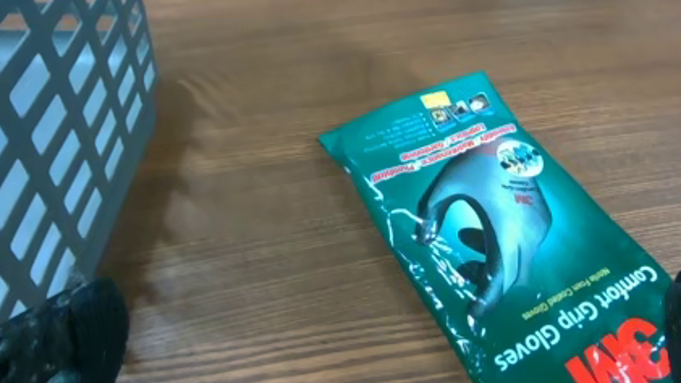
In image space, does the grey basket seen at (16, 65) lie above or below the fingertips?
Above.
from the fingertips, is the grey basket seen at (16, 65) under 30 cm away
Yep.
